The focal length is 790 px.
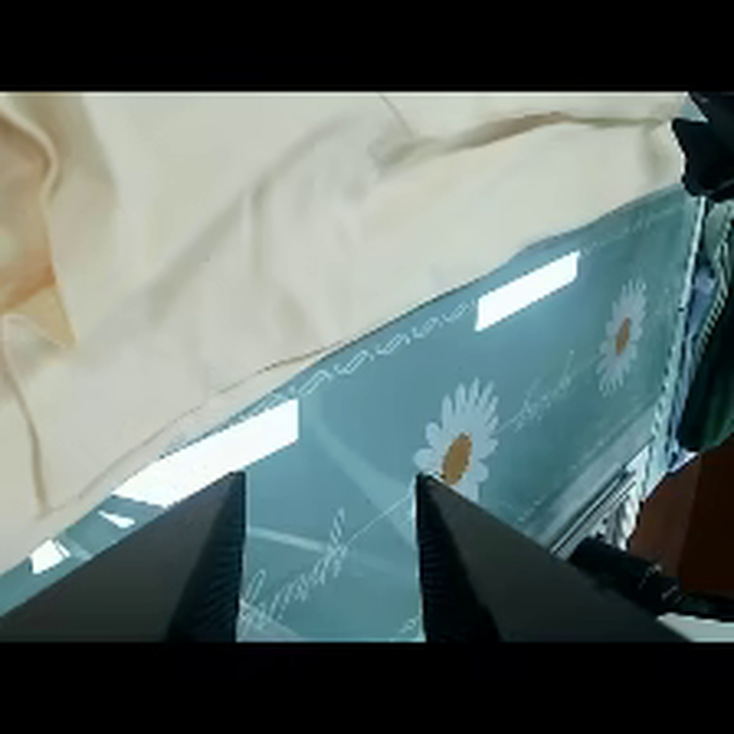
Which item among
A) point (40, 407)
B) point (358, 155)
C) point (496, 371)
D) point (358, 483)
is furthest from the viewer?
point (496, 371)

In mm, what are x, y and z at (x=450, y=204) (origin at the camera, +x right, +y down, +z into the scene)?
(61, -99, 444)

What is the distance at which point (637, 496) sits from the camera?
3.132ft

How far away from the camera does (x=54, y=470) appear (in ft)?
0.942

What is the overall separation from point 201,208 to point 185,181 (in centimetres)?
1.3

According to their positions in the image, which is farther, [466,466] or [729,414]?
[729,414]

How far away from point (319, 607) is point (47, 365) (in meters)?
0.241

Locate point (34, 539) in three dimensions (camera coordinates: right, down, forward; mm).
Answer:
(-113, 59, 289)

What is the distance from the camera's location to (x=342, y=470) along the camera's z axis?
17.01 inches

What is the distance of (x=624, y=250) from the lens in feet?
2.250

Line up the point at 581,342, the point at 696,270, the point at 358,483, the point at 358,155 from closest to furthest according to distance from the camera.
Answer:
the point at 358,155 → the point at 358,483 → the point at 581,342 → the point at 696,270

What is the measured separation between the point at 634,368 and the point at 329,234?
53.6 cm

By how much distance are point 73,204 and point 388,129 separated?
6.88 inches

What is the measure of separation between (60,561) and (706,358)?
84.8 cm

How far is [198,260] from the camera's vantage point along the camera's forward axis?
0.312 m

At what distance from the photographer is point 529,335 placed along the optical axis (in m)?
0.578

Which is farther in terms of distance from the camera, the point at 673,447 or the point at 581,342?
the point at 673,447

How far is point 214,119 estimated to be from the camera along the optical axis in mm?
297

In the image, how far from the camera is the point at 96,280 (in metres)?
0.278

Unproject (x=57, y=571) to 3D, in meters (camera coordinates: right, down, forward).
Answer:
(-0.109, 0.073, 0.300)

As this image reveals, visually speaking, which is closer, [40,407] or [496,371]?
[40,407]

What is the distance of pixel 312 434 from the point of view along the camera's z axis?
1.321 ft

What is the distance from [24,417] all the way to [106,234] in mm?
70
